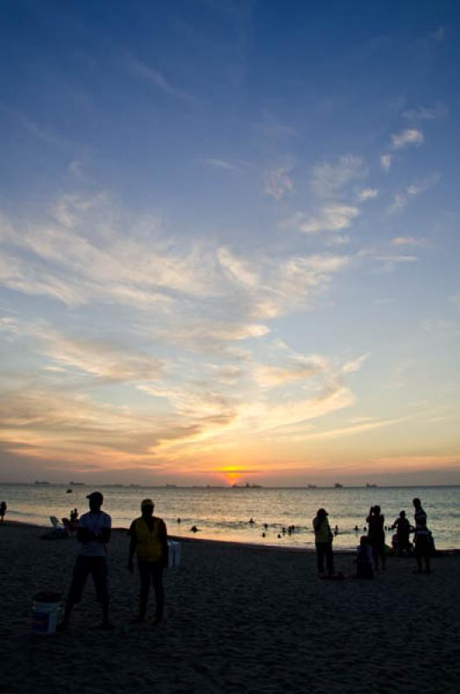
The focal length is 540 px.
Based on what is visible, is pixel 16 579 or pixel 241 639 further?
pixel 16 579

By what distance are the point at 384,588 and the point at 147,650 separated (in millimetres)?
9288

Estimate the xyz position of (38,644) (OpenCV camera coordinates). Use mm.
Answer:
(-2765, 4308, 7746)

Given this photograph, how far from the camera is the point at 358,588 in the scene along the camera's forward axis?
14828 millimetres

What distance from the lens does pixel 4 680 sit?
6164mm

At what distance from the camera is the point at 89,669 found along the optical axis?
22.2 ft

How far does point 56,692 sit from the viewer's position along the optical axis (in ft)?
19.3

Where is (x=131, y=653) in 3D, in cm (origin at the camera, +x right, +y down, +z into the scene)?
(-138, 431, 754)

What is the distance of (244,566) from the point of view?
1972 centimetres

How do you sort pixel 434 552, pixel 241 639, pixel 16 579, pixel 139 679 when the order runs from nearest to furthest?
pixel 139 679
pixel 241 639
pixel 16 579
pixel 434 552

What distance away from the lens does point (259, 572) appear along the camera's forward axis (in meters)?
18.3

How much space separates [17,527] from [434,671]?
1473 inches

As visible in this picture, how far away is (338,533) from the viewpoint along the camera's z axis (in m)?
48.7

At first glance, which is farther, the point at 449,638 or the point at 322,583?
the point at 322,583

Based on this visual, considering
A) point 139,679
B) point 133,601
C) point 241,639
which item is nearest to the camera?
point 139,679

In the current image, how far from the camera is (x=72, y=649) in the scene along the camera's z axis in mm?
7613

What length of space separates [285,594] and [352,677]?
6.96 metres

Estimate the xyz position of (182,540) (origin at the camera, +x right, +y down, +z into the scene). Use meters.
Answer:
(-2.90, 11.85, 32.91)

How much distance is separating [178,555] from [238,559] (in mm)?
4612

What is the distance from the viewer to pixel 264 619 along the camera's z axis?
10.4 metres

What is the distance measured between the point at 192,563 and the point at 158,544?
11.9 meters

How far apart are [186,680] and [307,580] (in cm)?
1054

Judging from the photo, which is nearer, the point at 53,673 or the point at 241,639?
the point at 53,673
